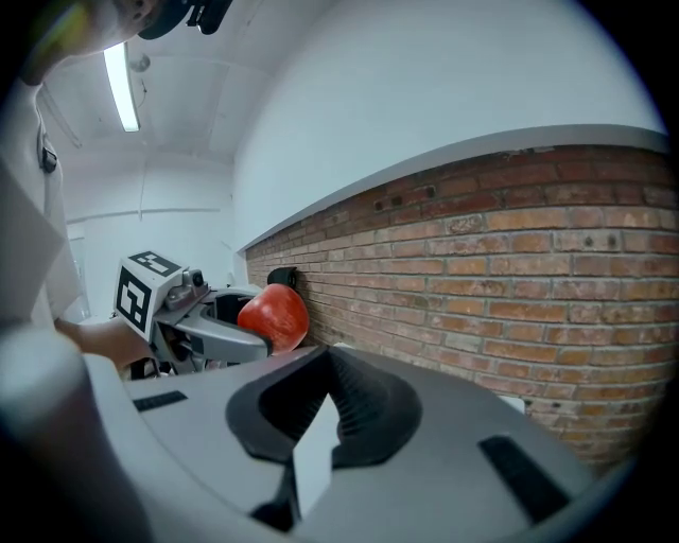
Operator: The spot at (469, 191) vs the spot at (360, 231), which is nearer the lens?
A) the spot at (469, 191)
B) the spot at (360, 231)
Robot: A
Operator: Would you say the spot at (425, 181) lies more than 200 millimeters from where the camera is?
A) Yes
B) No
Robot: A
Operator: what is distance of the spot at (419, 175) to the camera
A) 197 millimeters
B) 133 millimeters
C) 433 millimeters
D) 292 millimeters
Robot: C
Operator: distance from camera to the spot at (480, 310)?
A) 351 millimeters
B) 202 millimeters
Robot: A
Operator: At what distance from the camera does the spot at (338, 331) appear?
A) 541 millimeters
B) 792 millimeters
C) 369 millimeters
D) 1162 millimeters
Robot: B
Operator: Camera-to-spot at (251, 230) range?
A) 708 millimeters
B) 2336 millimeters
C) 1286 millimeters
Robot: C
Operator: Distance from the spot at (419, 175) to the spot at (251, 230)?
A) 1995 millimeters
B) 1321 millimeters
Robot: B
